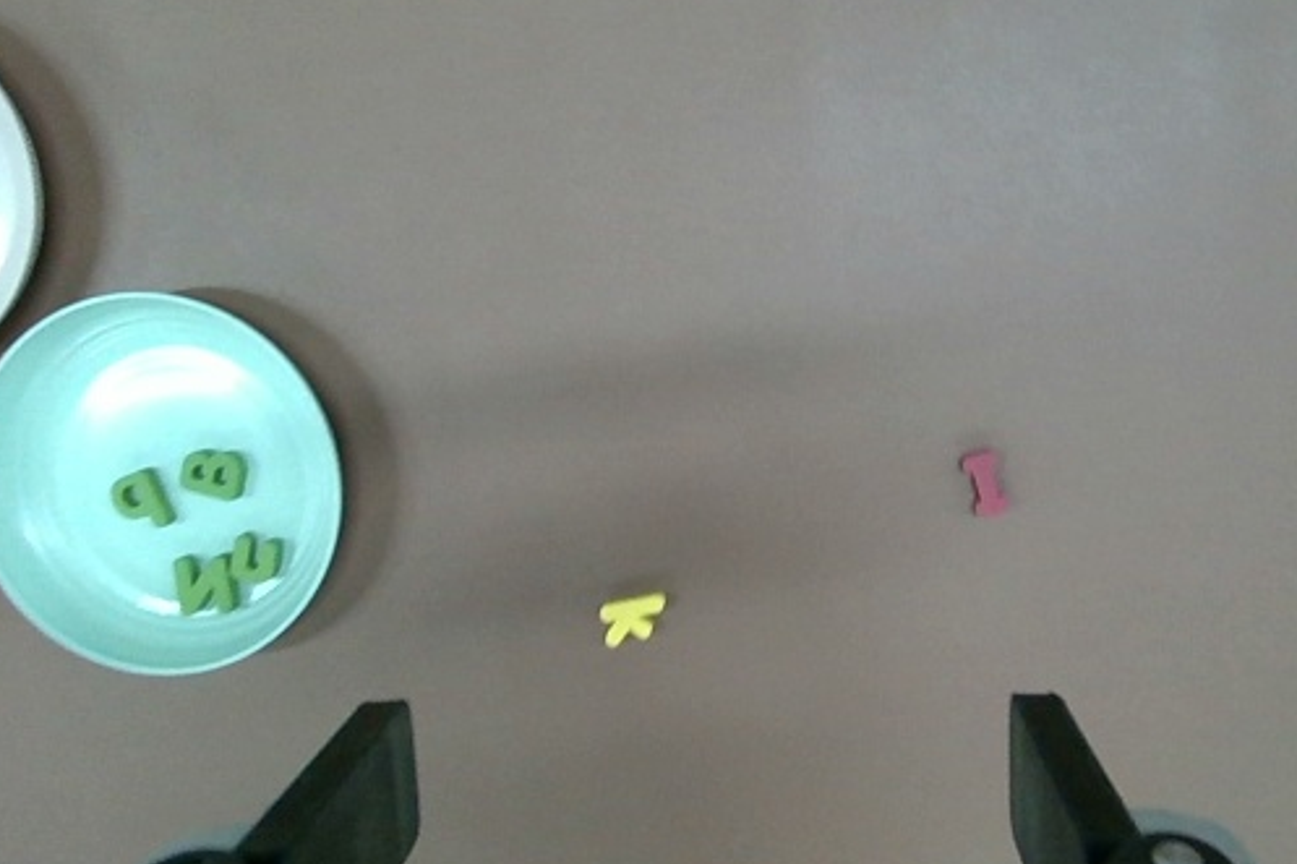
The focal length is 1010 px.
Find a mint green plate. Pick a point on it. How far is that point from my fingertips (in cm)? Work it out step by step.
Where the fingertips would meet: at (713, 711), depth ≈ 16.4 cm
Mint green plate: at (134, 379), depth ≈ 52.2 cm
Ahead = object depth - fingertip depth = 52.2 - 16.4 = 35.8 cm
Right of the fingertips ≈ -32.6 cm
Down from the fingertips ≈ -4.1 cm
Straight-line distance = sqrt(ahead^2 + right^2 + down^2) = sqrt(35.8^2 + (-32.6)^2 + (-4.1)^2) = 48.6 cm
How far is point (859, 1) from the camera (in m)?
0.49
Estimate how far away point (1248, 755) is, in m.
0.52
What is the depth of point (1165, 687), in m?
0.52
